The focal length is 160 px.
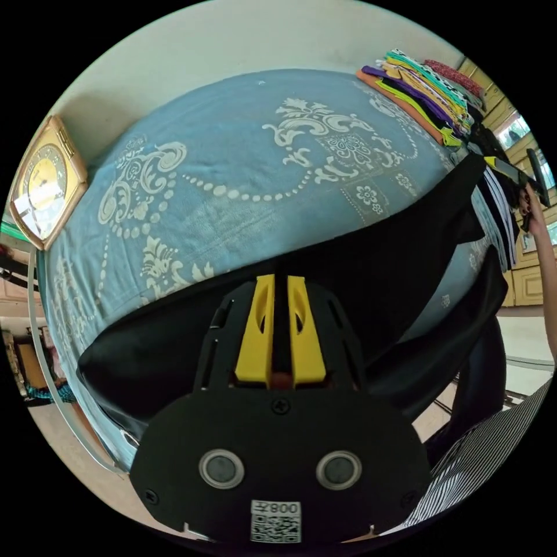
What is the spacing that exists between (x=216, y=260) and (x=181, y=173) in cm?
20.1

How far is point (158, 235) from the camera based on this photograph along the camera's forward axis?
0.228 meters

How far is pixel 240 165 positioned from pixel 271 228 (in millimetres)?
140

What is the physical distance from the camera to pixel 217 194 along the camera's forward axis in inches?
9.33

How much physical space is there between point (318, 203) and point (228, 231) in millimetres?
149

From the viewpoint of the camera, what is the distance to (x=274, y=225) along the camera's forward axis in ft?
0.774

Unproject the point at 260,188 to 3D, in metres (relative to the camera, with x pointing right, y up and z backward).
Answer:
(-0.031, 0.153, -0.240)

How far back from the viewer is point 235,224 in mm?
234

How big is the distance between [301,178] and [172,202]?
0.759 ft

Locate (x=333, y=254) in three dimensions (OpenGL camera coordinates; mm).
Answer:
(82, 43, -240)

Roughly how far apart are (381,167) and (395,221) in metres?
0.131

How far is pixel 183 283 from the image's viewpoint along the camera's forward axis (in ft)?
0.737

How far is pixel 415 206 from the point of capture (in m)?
0.250

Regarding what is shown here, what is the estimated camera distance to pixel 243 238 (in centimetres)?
23.3

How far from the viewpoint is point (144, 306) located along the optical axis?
0.214 meters

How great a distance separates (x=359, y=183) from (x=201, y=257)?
30.5 cm

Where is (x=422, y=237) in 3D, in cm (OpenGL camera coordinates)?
(29.6, 9.5, -25.3)

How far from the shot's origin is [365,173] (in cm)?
25.2
